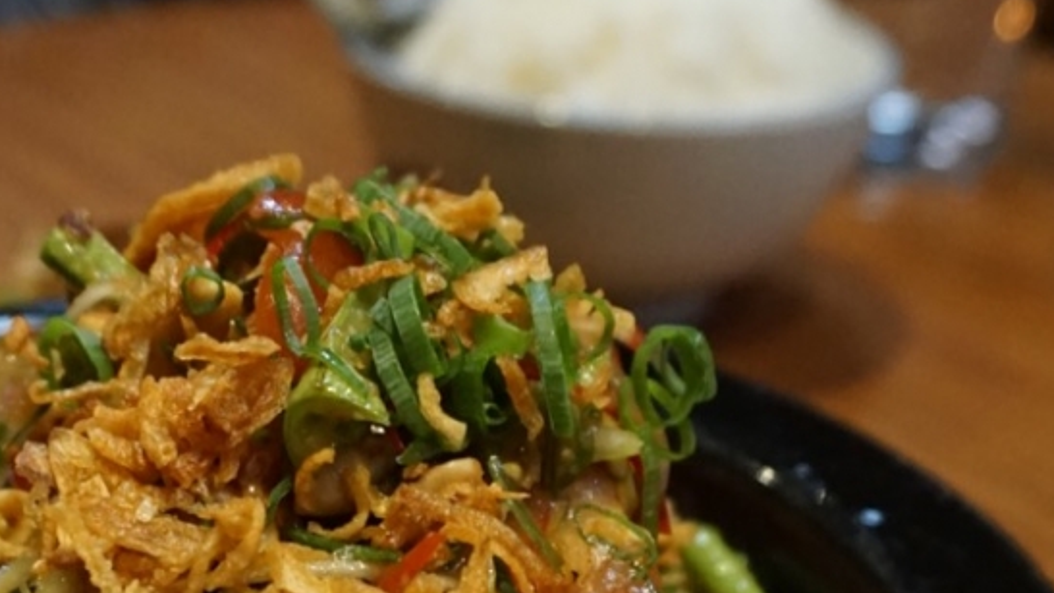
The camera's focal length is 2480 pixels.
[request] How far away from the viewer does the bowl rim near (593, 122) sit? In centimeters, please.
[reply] 51 cm.
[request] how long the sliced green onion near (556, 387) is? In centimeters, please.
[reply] 3 cm.
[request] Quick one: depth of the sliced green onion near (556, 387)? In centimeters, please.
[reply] 32 cm.
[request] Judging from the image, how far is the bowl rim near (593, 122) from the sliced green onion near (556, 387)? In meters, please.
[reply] 0.20 m.
